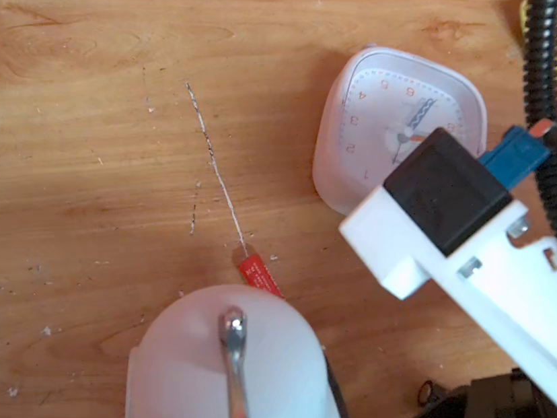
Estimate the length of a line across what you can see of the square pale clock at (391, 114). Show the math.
Actual size ≈ 10.0 cm
Edge pixels: (314, 149), (469, 80)
Size in the image = √((469 − 314)² + (149 − 80)²) = 170 px
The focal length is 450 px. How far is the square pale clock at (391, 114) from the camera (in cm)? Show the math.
Distance from the camera = focal length × actual size / size in the image = 450 × 10.0 / 170 = 26.5 cm
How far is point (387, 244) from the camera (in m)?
0.14
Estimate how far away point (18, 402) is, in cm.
20.4
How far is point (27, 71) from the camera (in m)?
0.27
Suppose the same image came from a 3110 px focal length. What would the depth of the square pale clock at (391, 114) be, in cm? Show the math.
Distance from the camera = focal length × actual size / size in the image = 3110 × 10.0 / 170 = 182.9 cm
